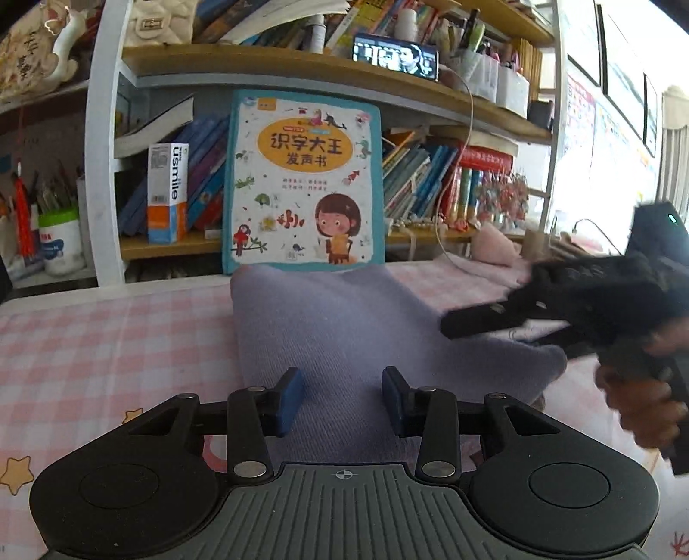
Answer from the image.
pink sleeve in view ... False
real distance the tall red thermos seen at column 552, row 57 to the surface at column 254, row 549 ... Tall red thermos not found
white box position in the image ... column 168, row 192
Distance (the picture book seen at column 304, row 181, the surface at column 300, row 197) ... 25 millimetres
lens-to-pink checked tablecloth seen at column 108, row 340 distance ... 254 millimetres
